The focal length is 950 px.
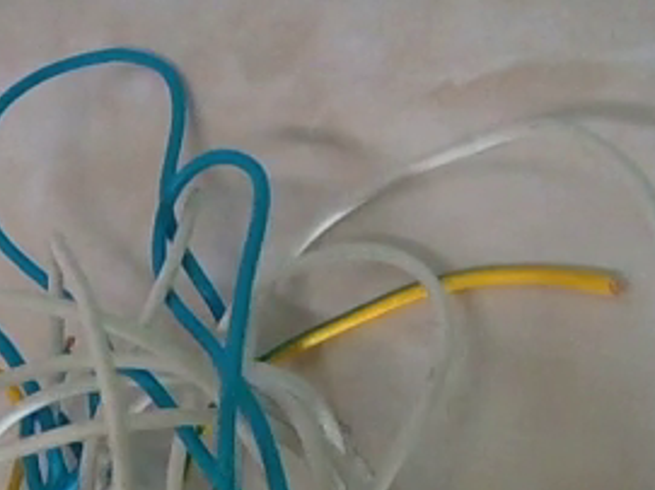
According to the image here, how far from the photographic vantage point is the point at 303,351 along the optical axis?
0.116 m

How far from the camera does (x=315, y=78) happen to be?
0.412 feet

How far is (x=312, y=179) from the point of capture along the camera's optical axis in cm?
12.2

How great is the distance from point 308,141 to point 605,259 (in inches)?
1.65

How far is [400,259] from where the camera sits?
113 millimetres

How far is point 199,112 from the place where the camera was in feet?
0.443

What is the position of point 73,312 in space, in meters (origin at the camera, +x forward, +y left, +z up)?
(0.120, 0.033, -0.009)

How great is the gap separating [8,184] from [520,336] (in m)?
0.091

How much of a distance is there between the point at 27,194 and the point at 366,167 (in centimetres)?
6.2

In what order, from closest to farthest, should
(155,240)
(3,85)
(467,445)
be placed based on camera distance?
1. (467,445)
2. (155,240)
3. (3,85)

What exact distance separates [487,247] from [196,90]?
0.169 ft

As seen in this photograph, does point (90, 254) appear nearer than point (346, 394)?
No

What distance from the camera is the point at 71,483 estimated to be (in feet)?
0.401

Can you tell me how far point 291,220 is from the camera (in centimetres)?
12.2

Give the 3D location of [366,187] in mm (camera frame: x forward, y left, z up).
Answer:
(118, -5, 7)

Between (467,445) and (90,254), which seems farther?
(90,254)

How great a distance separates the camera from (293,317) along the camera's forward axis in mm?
119

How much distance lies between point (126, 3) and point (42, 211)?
3.5 cm

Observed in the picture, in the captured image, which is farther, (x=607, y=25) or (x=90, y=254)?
(x=90, y=254)

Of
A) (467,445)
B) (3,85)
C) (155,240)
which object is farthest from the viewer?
(3,85)

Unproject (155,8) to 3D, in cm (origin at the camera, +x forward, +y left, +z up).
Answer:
(14.5, 2.6, 3.5)

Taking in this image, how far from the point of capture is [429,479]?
0.104 m
